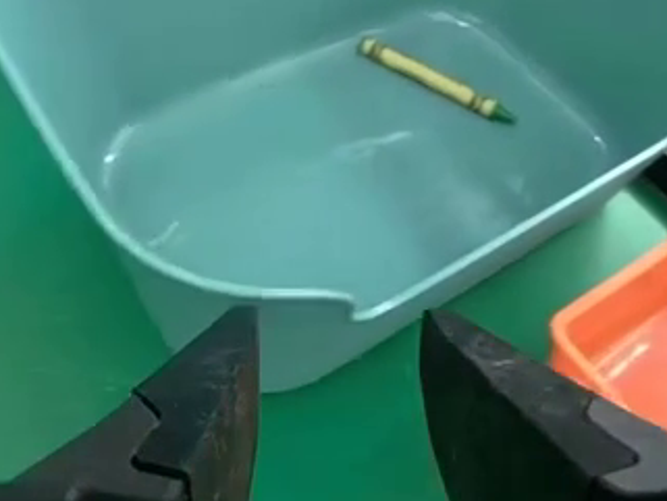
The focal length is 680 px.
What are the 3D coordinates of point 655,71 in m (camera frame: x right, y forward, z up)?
(0.147, 0.315, 0.082)

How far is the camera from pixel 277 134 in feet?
1.08

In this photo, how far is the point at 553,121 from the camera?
35.4 centimetres

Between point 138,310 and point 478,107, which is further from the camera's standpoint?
point 478,107

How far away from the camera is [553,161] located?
34.0 centimetres

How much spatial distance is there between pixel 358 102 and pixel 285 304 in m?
0.21

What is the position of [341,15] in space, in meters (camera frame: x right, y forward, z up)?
(0.004, 0.355, 0.125)

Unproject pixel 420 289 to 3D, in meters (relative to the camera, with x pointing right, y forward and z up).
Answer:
(0.026, 0.208, -0.012)

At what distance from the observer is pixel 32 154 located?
0.31 m

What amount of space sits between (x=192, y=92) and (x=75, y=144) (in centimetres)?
7.6

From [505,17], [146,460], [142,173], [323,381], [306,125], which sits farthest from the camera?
[505,17]

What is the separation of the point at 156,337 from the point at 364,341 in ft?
0.29

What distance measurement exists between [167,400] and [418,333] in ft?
0.72

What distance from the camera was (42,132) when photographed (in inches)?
6.67

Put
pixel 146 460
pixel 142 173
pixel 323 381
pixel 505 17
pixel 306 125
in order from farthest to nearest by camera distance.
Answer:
pixel 505 17, pixel 306 125, pixel 142 173, pixel 323 381, pixel 146 460

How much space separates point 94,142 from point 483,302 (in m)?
0.19

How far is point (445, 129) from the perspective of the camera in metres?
0.34

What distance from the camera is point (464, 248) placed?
1.011 feet

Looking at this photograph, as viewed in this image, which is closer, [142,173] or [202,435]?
[202,435]

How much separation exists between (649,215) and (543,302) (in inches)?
3.16

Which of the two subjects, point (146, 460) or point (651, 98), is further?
point (651, 98)

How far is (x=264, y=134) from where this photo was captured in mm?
330

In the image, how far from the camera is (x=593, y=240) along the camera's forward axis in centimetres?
32.1
